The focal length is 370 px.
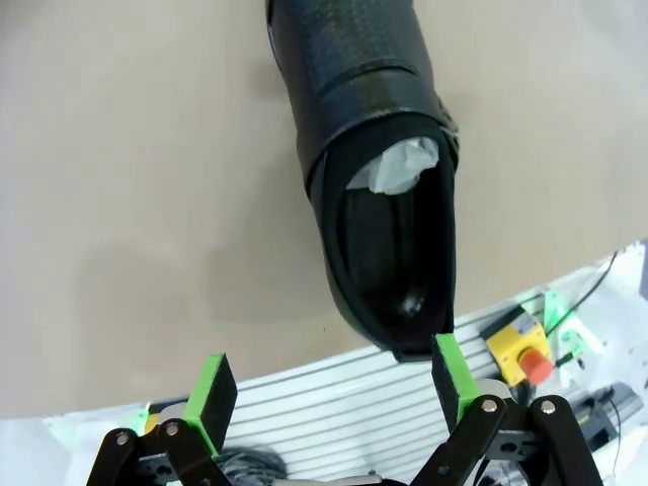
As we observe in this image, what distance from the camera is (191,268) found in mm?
246

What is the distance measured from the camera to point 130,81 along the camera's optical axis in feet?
0.635

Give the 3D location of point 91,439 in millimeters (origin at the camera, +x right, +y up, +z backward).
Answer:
(-352, -286, -417)

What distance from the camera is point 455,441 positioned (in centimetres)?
7.9

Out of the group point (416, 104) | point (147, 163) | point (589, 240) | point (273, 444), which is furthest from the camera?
point (273, 444)

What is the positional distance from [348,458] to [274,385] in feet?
0.693

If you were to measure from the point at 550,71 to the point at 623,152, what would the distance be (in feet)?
0.393

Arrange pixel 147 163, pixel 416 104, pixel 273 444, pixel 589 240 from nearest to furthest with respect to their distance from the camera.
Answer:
1. pixel 416 104
2. pixel 147 163
3. pixel 589 240
4. pixel 273 444

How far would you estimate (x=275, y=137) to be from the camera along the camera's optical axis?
22.1 cm

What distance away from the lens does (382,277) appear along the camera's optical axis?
0.606 ft

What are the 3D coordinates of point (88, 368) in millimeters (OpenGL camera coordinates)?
(-210, -105, -265)

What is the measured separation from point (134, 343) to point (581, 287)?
1.863 feet

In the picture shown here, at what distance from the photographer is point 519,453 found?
0.283 ft

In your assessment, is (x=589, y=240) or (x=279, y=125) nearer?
(x=279, y=125)

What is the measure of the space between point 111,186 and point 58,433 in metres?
0.470

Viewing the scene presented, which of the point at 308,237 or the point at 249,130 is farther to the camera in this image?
the point at 308,237

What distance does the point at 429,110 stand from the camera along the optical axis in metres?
0.137

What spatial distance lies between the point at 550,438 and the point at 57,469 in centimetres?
57.2

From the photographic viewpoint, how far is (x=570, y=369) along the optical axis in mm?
486

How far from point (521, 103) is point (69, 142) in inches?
12.71

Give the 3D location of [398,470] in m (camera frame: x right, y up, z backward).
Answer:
(0.129, -0.399, -0.573)

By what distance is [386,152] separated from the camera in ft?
0.471
